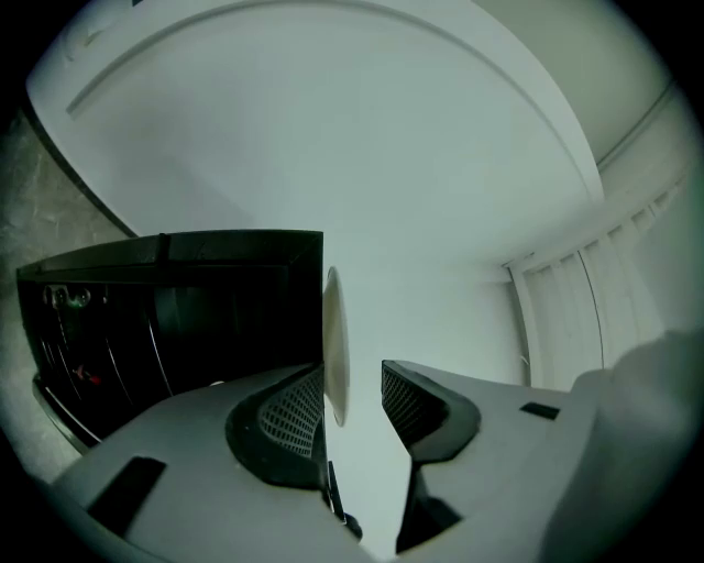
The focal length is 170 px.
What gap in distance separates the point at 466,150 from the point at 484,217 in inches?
15.99

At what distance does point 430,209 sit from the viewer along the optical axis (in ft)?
2.02

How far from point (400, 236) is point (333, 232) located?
1.083ft

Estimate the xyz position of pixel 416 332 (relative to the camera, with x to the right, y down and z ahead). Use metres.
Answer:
(0.372, 0.310, 0.943)

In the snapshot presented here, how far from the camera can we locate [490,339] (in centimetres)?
102.5

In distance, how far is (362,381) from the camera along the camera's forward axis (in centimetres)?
81.5

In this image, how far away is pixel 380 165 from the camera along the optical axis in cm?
43.6

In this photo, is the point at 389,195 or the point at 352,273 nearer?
the point at 389,195

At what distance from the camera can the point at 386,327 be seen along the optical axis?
92.0 centimetres

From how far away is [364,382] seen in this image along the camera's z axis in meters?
0.81

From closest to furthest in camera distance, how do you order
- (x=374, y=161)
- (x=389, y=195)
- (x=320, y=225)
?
(x=374, y=161) < (x=389, y=195) < (x=320, y=225)

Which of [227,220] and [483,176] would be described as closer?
[483,176]

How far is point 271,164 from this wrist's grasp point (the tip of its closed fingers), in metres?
0.54

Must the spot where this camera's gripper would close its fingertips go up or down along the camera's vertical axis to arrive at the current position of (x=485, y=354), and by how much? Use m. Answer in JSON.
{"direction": "down", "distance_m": 0.489}

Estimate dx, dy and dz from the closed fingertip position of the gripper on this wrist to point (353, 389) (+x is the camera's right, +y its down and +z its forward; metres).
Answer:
(-0.012, 0.524, 0.682)

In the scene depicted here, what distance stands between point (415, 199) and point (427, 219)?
0.15 m

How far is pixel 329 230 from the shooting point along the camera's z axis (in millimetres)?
715

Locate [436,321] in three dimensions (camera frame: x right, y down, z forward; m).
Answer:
(0.522, 0.259, 0.987)

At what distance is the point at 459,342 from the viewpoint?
0.97m

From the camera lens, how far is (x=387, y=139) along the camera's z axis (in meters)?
0.36

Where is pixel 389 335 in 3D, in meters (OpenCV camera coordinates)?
(0.203, 0.313, 0.911)

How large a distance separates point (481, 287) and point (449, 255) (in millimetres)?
468

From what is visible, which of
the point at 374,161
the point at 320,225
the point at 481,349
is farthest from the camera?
the point at 481,349

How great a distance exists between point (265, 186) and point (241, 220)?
0.21 m

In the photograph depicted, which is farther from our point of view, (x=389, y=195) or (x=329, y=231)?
(x=329, y=231)

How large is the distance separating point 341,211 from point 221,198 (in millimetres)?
446

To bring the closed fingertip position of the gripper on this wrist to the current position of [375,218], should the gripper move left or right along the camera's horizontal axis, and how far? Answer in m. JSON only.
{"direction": "right", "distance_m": 0.080}
